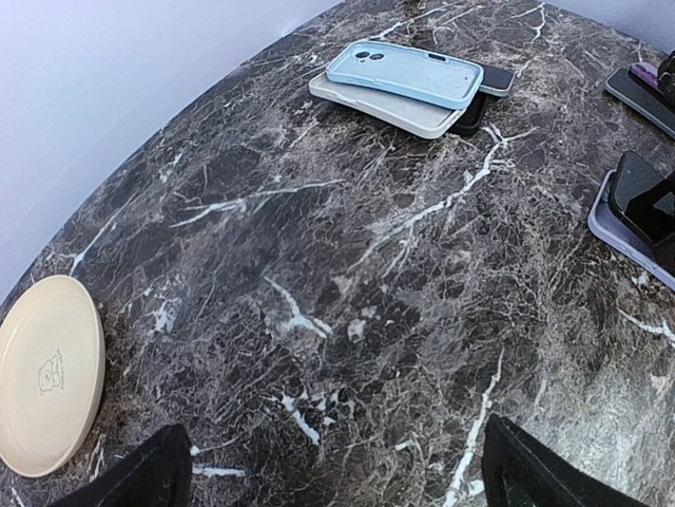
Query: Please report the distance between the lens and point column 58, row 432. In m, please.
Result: About 0.23 m
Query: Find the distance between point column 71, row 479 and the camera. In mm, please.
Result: About 214 mm
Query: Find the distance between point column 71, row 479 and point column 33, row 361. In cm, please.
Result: About 13 cm
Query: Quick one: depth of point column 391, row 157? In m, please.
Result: About 0.31 m
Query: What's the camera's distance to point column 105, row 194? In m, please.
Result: About 0.38 m
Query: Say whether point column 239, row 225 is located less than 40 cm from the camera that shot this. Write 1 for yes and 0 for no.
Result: 1
